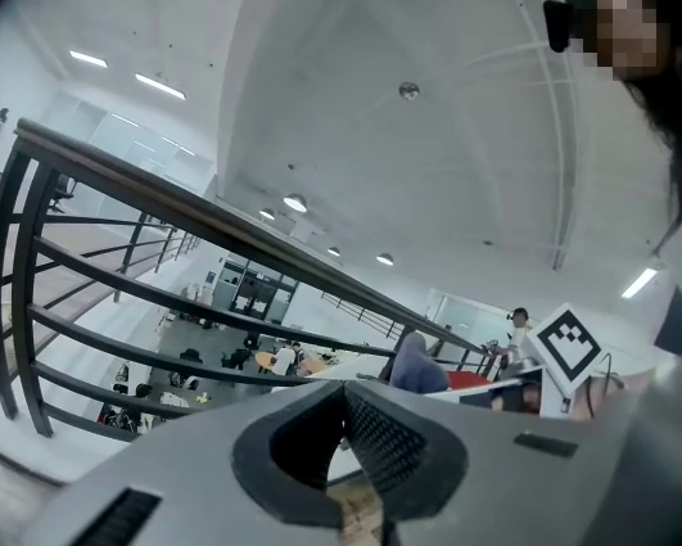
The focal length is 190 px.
Is pixel [333, 285] less than 1 metre from the camera?

Yes

In this picture, how far from the camera is pixel [207, 386], in m? A rough figure will do.

3.9 metres

Report the depth value at pixel [192, 383]. Report lengths in m. A rough figure will do.

3.1 metres

